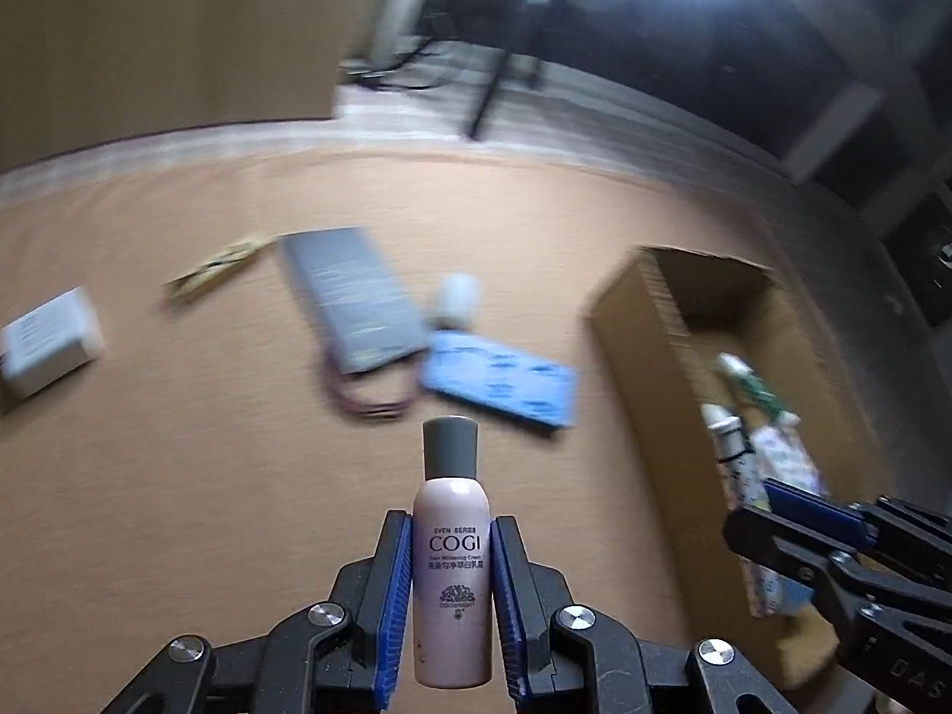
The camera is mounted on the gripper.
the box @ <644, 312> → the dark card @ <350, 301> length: 0.159 m
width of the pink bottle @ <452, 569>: 0.020 m
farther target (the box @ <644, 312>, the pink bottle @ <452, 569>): the box
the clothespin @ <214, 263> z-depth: 0.208 m
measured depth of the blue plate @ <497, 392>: 0.235 m
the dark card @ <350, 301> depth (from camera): 0.234 m
